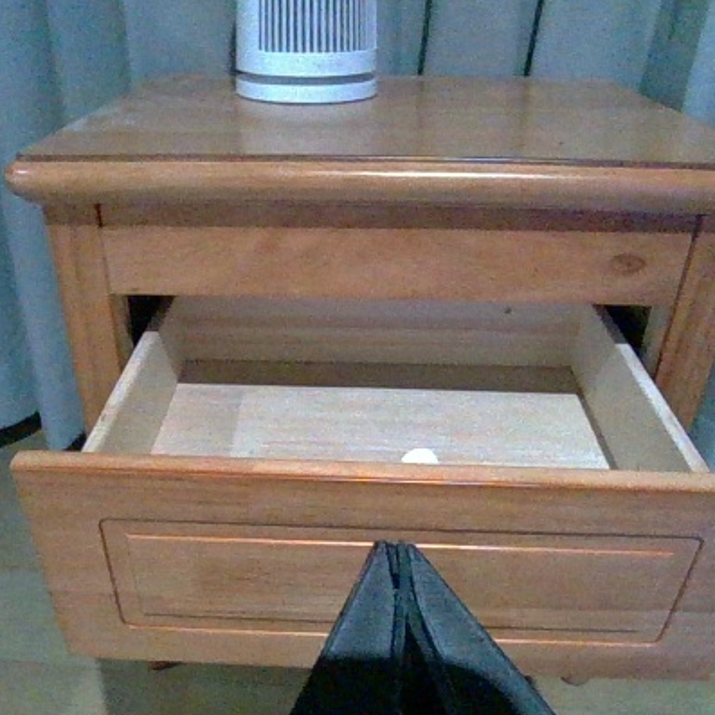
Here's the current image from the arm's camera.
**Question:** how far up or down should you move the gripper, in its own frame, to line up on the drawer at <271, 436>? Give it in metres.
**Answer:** down: 0.214 m

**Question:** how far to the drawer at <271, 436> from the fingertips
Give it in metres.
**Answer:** 0.445 m

